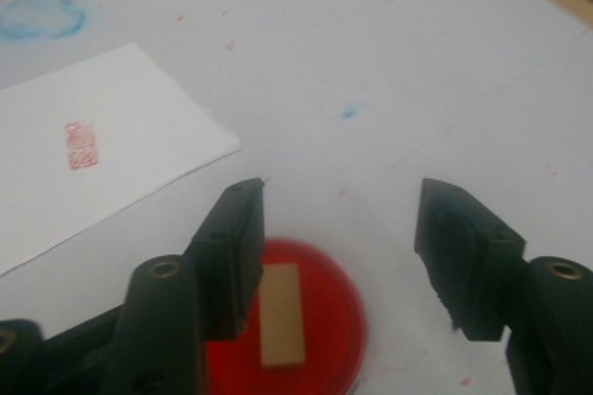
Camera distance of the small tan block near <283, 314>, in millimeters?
~132 millimeters.
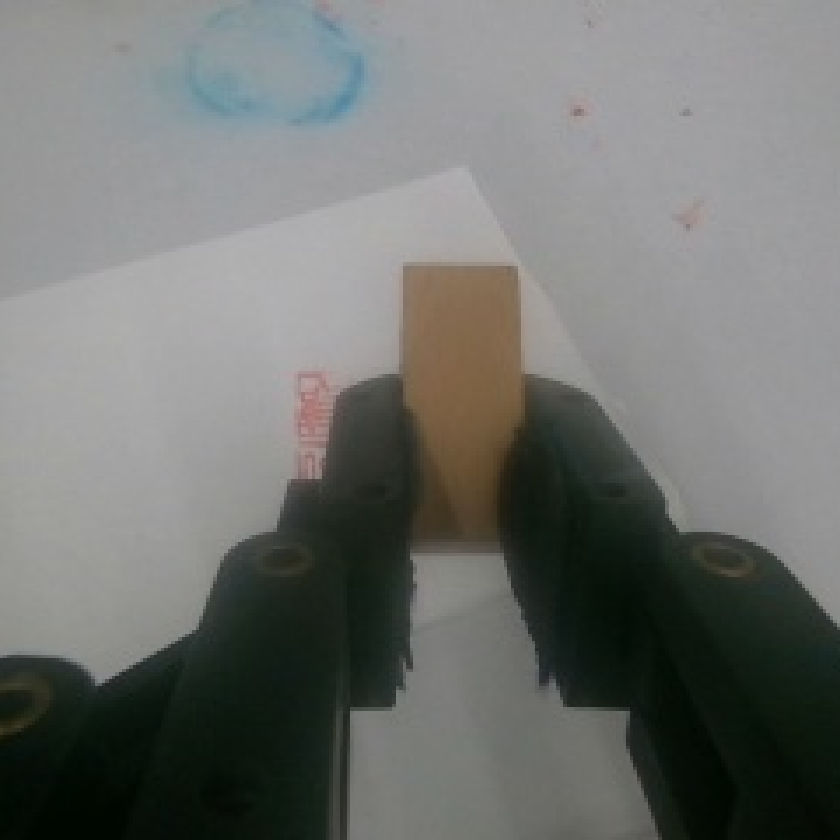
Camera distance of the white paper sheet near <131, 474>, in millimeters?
~168 millimeters.
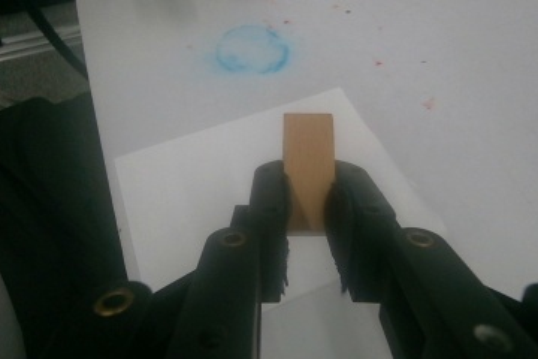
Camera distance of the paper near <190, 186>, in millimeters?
~175 millimeters.
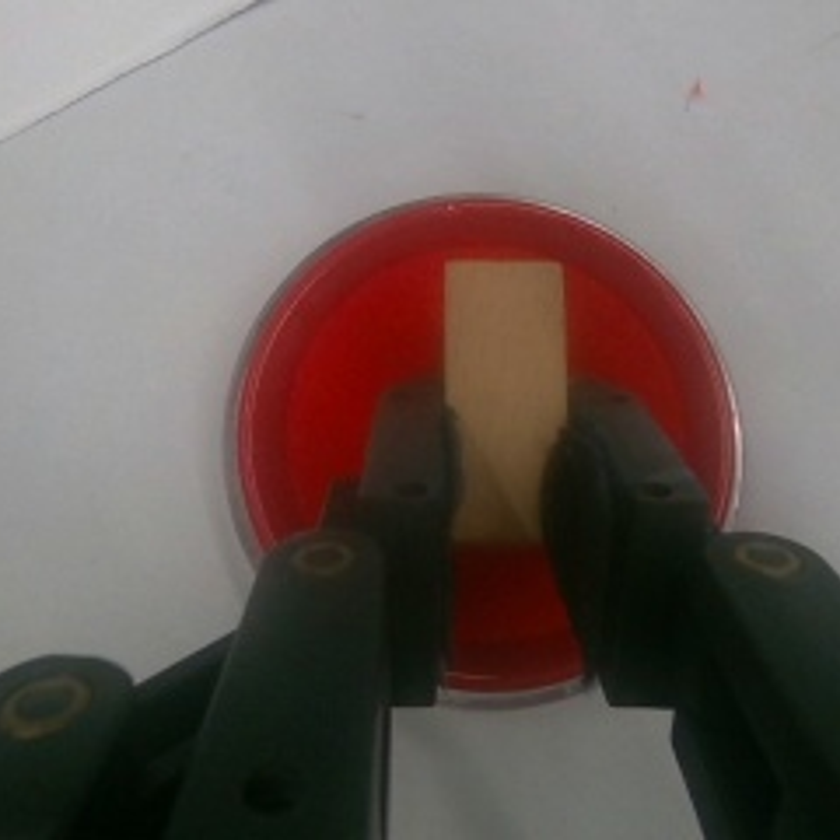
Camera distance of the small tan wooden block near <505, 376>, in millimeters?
~93 millimeters.
